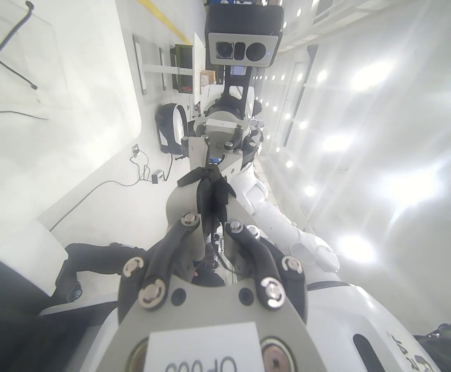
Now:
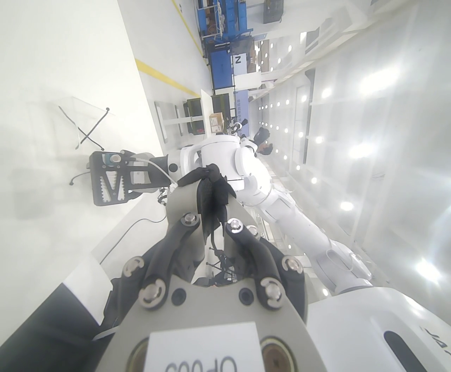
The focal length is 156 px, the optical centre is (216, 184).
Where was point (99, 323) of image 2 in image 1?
[49, 294]
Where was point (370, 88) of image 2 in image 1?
[362, 81]
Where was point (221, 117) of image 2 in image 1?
[213, 76]
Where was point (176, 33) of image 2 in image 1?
out of view
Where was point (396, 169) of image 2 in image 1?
[359, 165]
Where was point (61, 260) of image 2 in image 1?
out of view
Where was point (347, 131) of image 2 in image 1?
[330, 121]
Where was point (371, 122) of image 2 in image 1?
[353, 117]
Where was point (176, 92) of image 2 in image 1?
[163, 30]
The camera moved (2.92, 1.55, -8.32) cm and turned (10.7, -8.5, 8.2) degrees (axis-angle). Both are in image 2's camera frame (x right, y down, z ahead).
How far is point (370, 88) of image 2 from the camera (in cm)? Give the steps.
Match in image 1: (362, 81)
Lens distortion: small
Corrected for the turn = (362, 81) rotated by (-10.7, 8.5, -8.2) degrees = (375, 86)
Disparity in x = 375 - 370 = 5 px, too small to triangulate
Depth ≈ 367.0 cm
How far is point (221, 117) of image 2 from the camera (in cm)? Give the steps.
Match in image 1: (213, 76)
Lens distortion: small
Corrected for the turn = (213, 76) rotated by (-10.7, 8.5, -8.2) degrees = (223, 114)
Disparity in y = 114 - 117 = -3 px, too small to triangulate
Depth ≈ 214.7 cm
